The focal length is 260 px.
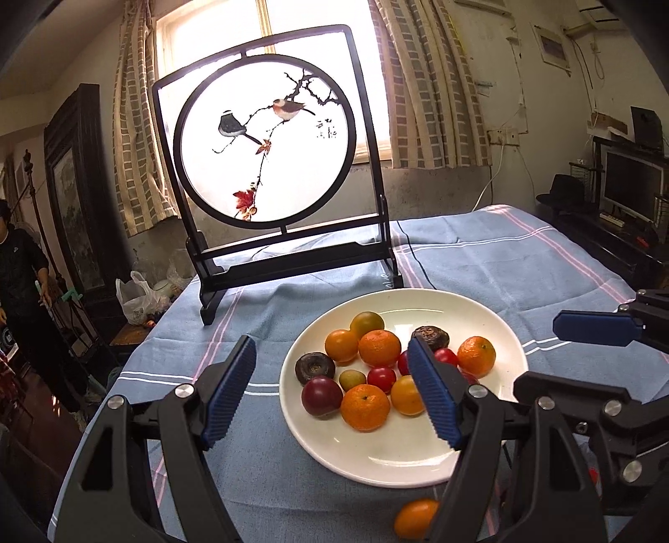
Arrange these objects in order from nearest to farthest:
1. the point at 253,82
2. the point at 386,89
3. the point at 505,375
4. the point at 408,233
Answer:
the point at 505,375
the point at 253,82
the point at 408,233
the point at 386,89

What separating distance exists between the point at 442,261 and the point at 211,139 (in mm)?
457

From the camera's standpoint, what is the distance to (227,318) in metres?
0.410

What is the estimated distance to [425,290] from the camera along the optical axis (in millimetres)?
328

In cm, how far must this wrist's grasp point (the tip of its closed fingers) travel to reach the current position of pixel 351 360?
16.7

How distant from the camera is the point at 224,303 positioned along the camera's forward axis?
0.460 metres

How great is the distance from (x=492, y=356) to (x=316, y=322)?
0.210 m

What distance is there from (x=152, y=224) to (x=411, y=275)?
3.398 feet

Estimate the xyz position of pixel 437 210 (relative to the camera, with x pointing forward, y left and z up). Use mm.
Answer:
(1087, -491, 294)

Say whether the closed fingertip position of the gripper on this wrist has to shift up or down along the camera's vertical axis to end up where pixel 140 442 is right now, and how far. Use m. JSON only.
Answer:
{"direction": "down", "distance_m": 0.025}

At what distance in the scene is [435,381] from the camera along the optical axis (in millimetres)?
82

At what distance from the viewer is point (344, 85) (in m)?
0.338

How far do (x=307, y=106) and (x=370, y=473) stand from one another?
1.508 ft

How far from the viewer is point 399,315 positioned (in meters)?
0.327

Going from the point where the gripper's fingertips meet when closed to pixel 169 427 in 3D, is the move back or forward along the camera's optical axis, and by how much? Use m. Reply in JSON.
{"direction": "back", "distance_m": 0.077}

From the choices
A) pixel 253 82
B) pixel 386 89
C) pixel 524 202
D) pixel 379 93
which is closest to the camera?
pixel 253 82

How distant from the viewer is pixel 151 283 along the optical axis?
1228 millimetres

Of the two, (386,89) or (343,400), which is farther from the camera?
(386,89)

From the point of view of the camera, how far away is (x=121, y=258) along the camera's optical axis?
1130 mm

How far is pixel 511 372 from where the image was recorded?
0.196m

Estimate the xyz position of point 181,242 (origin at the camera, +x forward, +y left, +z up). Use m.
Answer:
(1.152, 0.763, 0.165)

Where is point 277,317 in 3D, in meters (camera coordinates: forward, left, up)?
(0.393, 0.083, -0.067)

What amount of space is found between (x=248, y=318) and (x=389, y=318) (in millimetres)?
223

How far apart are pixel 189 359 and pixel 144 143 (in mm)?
1064

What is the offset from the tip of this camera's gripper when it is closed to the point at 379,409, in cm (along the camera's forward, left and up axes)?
(6.5, -4.1, -8.0)

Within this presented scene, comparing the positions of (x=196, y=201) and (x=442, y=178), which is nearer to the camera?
(x=196, y=201)

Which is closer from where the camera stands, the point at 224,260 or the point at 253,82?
the point at 253,82
